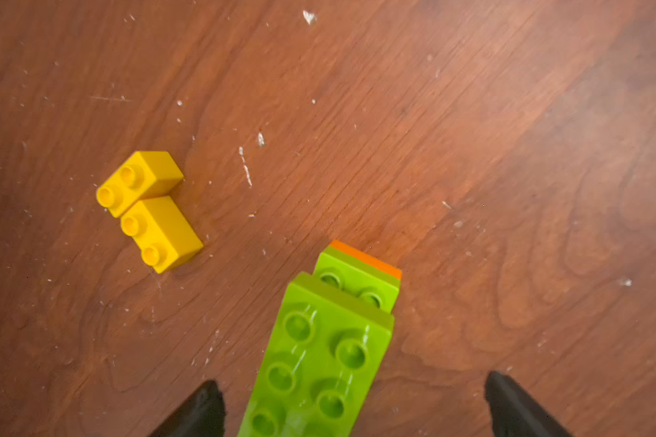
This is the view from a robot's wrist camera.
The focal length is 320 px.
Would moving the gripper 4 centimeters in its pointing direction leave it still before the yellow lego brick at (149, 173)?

Yep.

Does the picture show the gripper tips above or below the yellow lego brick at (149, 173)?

Below.

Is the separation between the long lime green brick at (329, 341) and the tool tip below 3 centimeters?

Yep.

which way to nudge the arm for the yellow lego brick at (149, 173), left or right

Left.

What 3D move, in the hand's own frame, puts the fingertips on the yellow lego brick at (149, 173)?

10.1 centimeters left, then 3.2 centimeters up, then 8.2 centimeters forward.

